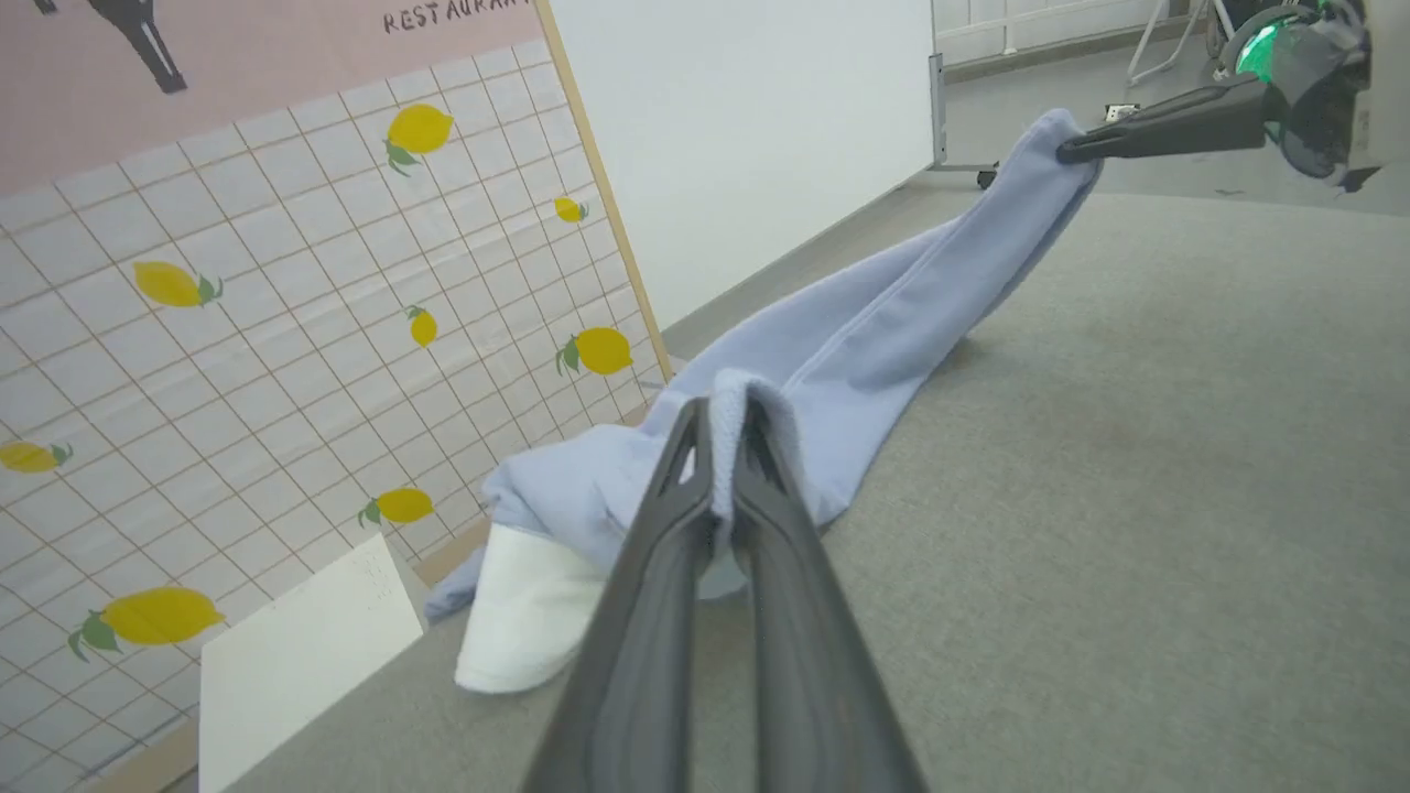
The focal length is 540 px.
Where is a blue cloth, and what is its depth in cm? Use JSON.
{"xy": [834, 354], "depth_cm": 29.7}
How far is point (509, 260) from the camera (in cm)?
67.9
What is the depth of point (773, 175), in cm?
117.0
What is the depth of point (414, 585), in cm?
64.3
